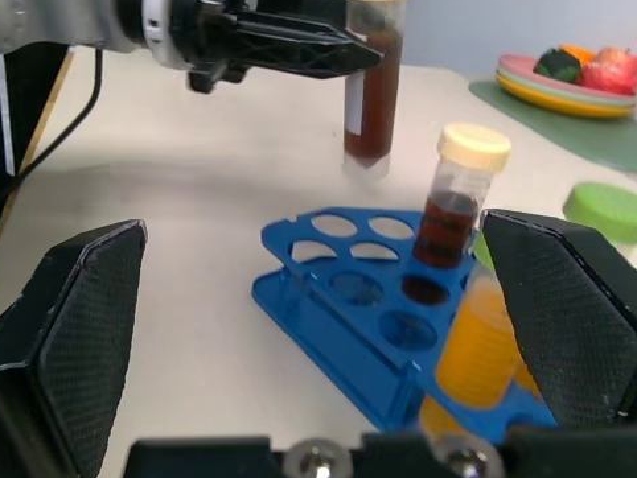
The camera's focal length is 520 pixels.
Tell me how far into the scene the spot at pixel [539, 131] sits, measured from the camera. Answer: 71.1 cm
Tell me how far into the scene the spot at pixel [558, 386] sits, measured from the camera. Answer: 8.1 cm
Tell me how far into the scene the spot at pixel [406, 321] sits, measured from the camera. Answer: 26.4 cm
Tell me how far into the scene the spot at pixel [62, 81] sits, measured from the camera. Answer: 57.0 cm
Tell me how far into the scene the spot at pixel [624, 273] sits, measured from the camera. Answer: 7.4 cm
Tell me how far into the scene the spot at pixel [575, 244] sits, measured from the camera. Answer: 8.0 cm
